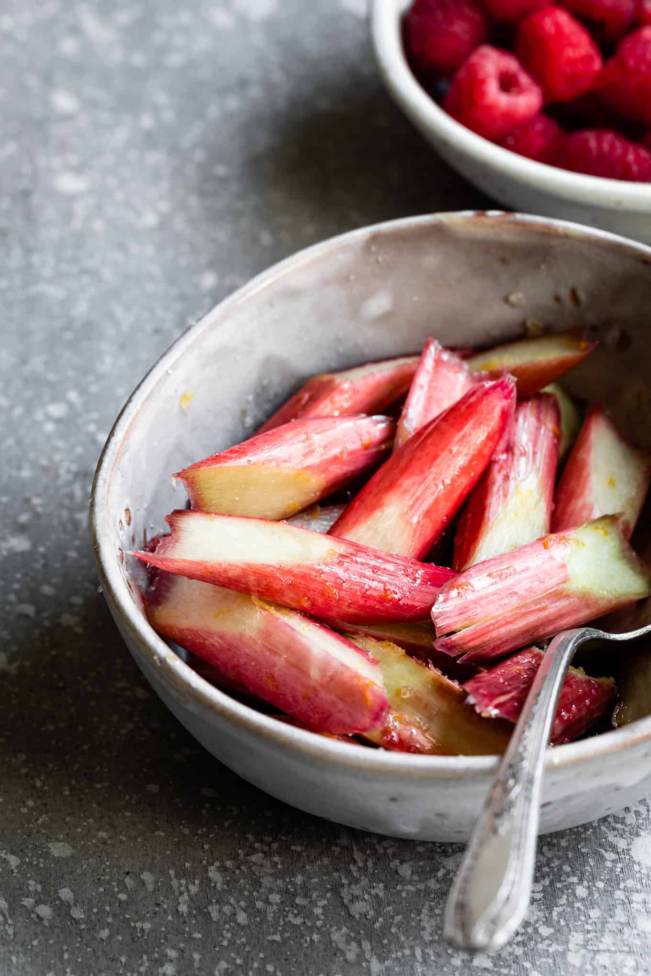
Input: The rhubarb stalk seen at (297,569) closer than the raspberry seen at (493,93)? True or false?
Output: true
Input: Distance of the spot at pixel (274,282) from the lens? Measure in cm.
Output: around 32.7 cm
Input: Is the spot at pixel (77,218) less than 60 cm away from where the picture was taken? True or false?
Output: true
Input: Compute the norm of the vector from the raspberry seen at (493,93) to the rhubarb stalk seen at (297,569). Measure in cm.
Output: around 16.5 cm
